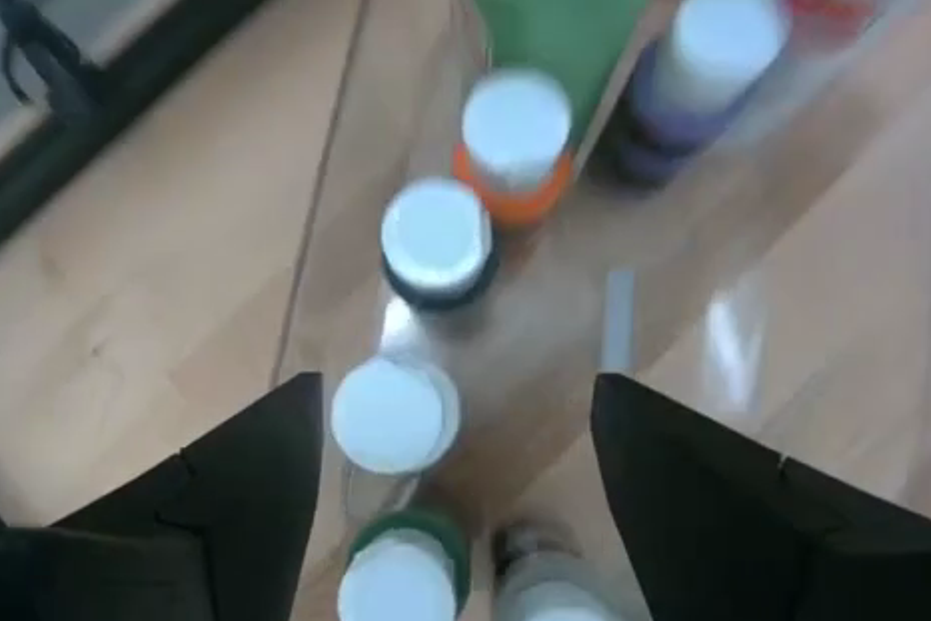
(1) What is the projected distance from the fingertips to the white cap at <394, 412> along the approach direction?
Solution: The white cap at <394, 412> is 38 millimeters ahead.
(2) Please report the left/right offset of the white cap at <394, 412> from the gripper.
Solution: Looks like 15 millimeters left.
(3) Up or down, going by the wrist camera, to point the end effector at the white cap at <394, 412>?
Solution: Down, in its own frame.
